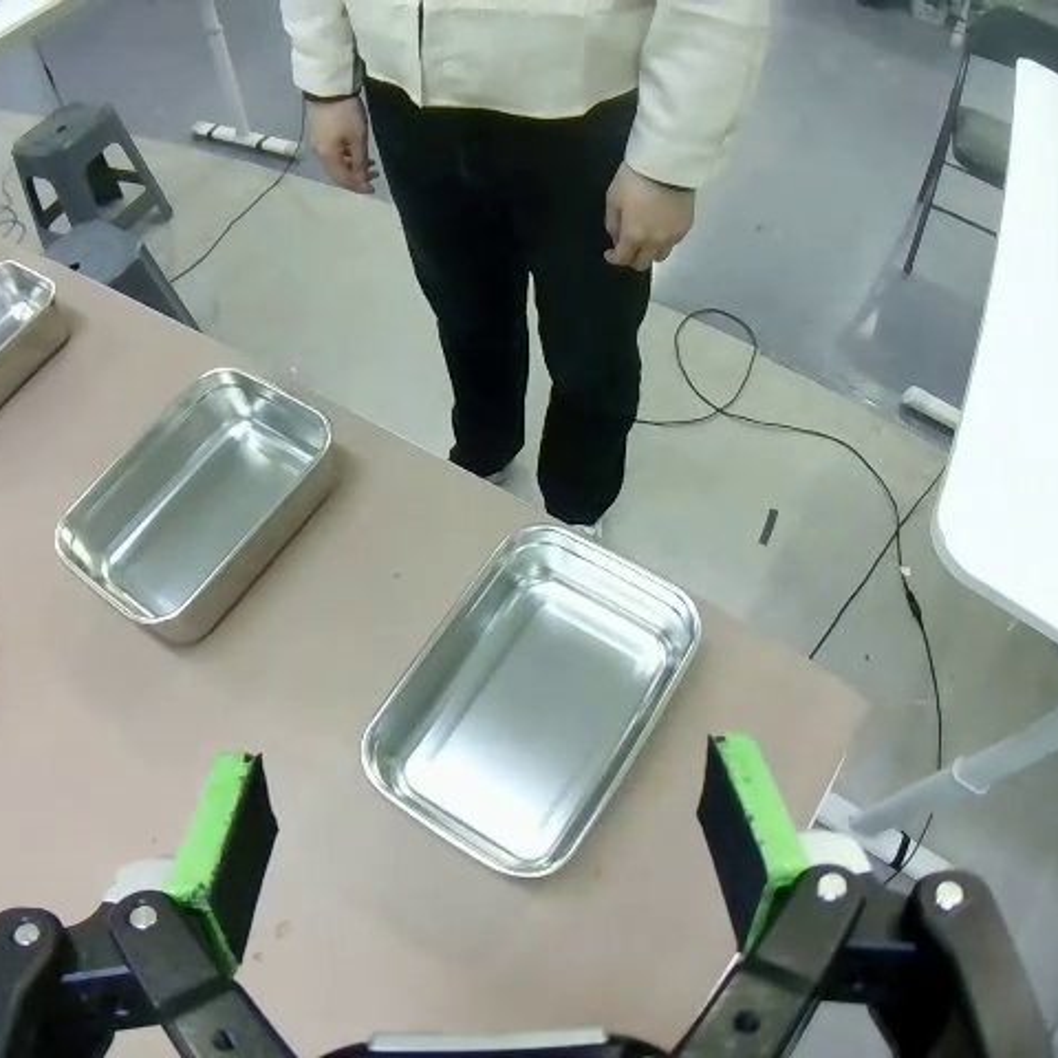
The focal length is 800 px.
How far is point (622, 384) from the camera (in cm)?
114.8
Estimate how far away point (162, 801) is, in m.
0.459
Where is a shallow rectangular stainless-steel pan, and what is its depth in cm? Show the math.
Location: (514, 726)
Endpoints: (441, 833), (624, 560)
Span in the image = sqrt((624 - 441)^2 + (833 - 560)^2) = 329 px
Physical span: about 18.8 cm
Depth = focal length * physical span / span in the image = 800 * 18.8 / 329 = 45.7 cm
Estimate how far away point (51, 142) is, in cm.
175.0
